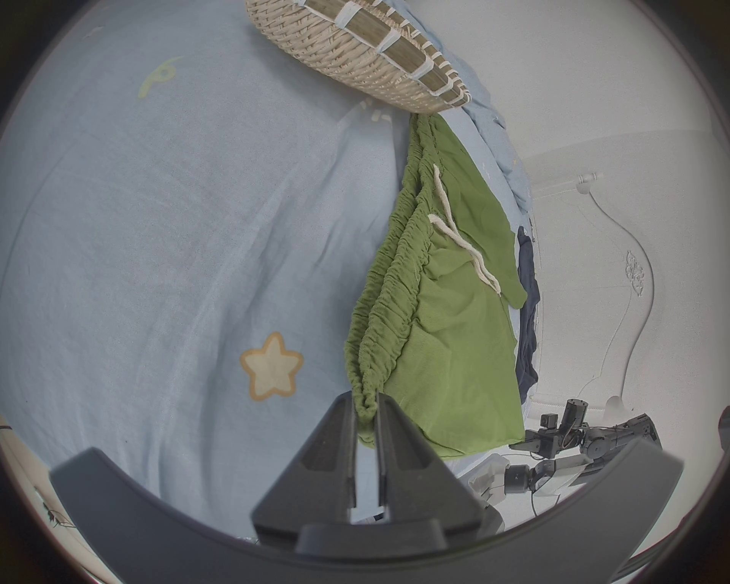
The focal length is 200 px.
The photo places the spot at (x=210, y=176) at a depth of 8.1 centimetres.
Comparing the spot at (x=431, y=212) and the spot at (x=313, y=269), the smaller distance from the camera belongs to the spot at (x=313, y=269).
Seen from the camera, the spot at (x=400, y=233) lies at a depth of 13.7 centimetres.
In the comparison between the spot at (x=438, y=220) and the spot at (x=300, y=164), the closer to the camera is the spot at (x=300, y=164).
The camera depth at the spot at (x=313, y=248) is 12.1 centimetres.
